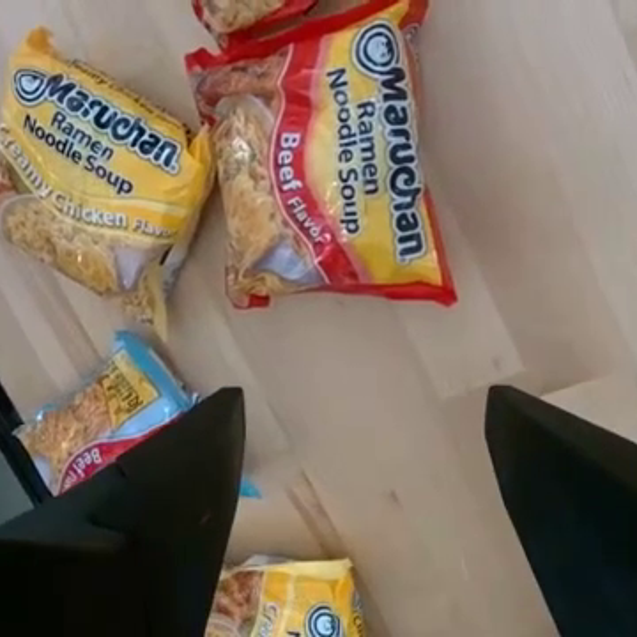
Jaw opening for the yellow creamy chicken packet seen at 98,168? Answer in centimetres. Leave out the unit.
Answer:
11.6
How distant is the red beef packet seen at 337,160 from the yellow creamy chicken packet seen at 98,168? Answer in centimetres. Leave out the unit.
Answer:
12.2
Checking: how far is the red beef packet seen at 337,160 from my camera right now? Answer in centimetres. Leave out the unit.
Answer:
24.1
